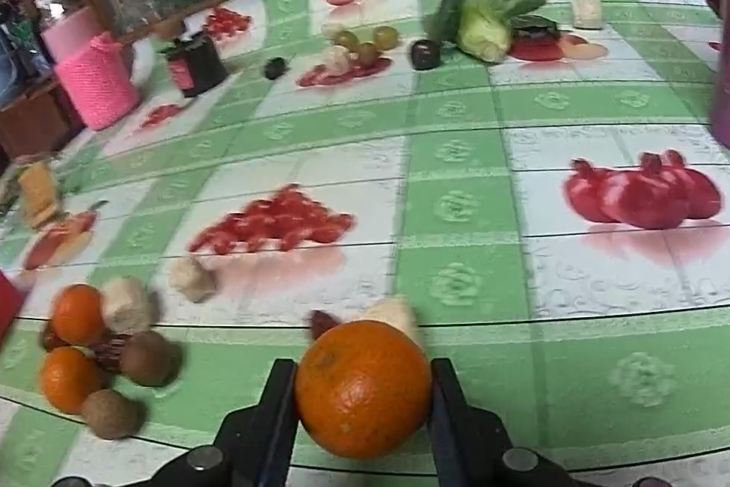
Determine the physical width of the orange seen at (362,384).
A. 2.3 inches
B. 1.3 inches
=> B
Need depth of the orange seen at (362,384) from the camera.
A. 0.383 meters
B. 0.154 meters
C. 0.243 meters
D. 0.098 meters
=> D
